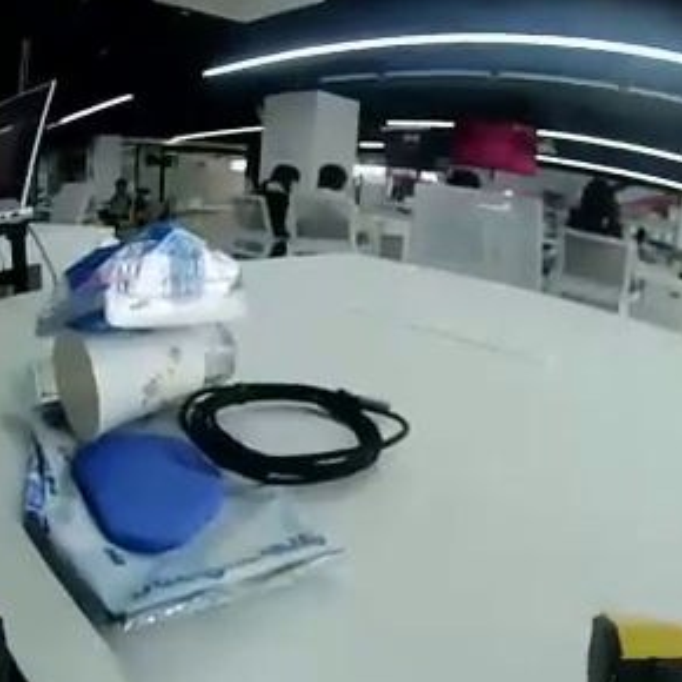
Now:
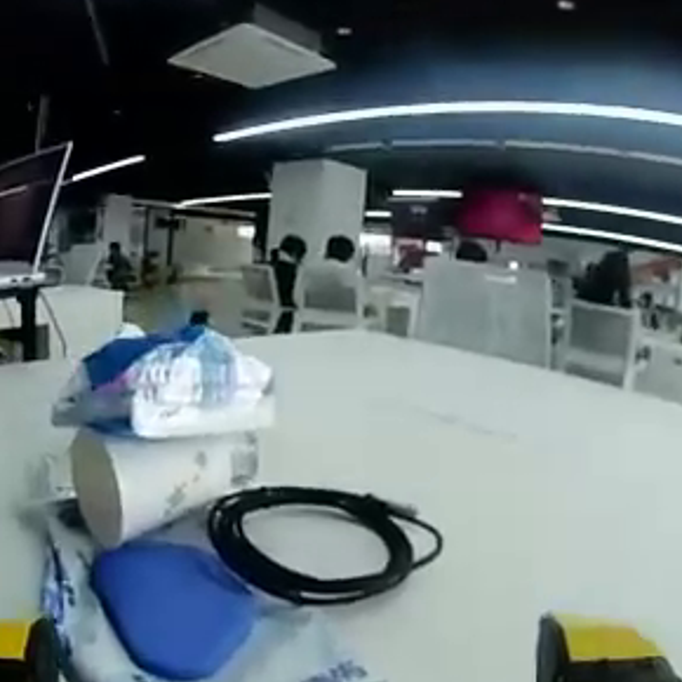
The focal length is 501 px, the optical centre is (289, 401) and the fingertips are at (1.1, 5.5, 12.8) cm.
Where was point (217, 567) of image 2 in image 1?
[190, 453]
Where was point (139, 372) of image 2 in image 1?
[112, 267]
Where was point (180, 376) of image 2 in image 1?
[150, 270]
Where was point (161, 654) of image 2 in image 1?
[131, 530]
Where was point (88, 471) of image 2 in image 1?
[68, 372]
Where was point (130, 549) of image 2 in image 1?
[109, 441]
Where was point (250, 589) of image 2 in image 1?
[220, 470]
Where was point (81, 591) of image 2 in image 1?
[61, 481]
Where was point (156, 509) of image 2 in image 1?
[132, 400]
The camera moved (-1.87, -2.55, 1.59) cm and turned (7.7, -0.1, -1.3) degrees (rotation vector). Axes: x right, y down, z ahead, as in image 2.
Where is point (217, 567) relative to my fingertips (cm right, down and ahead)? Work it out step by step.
Match in image 1: (190, 453)
Lens distortion: too large to triangulate
Depth ≈ 26.6 cm
Right of the camera ≈ -4.0 cm
Down from the camera ≈ 9.3 cm
Offset = (right, down, depth) - fingertips = (-4.0, 9.3, 26.6) - (1.1, 5.5, 12.8) = (-5.1, 3.8, 13.8) cm
If I closed now, would that point be between the fingertips? no
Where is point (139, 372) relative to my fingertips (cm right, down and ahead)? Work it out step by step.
Match in image 1: (112, 267)
Lens distortion: too large to triangulate
Depth ≈ 24.1 cm
Right of the camera ≈ -7.4 cm
Down from the camera ≈ -1.4 cm
Offset = (right, down, depth) - fingertips = (-7.4, -1.4, 24.1) - (1.1, 5.5, 12.8) = (-8.5, -6.9, 11.3) cm
If I closed now, would that point be between the fingertips? no
